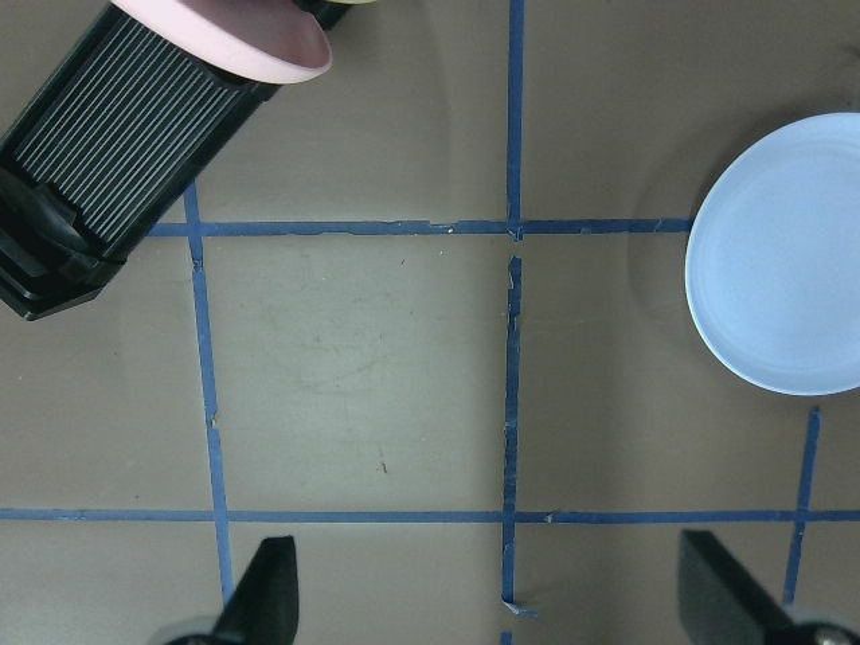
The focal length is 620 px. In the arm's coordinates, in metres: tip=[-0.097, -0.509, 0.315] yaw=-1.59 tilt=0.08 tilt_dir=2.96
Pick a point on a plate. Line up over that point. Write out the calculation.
Plate: at (774, 238)
Going straight down, the gripper lands at: (457, 317)
Offset right in the picture ≈ 0.234 m
Offset up in the picture ≈ 0.058 m
Picture right, in the arm's axes = (cos(yaw), sin(yaw)) = (cos(-1.59), sin(-1.59)) = (-0.019, -1.000)
Picture up, in the arm's axes = (-sin(yaw), cos(yaw)) = (1.000, -0.019)
Move = offset right · picture right + offset up · picture up = 0.234 · (-0.019, -1.000) + 0.058 · (1.000, -0.019) = (0.054, -0.235) m
New position = tip + move = (-0.097, -0.509) + (0.054, -0.235) = (-0.043, -0.744) m
Distance to move = √(0.054² + (-0.235)²) = 0.241 m
Lined up before moving (within 0.02 m)? 0.241 ≥ 0.02, so no
